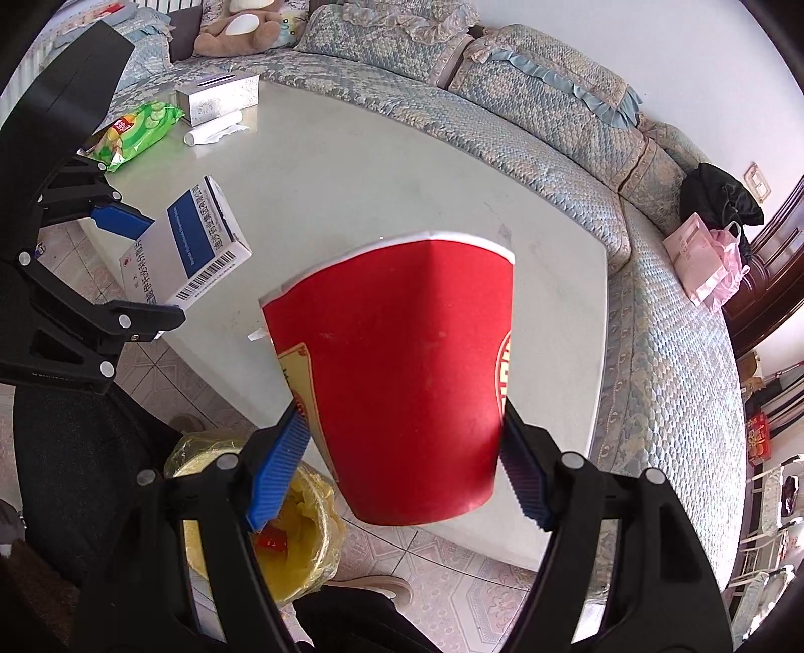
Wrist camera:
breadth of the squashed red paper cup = 2.8 inches
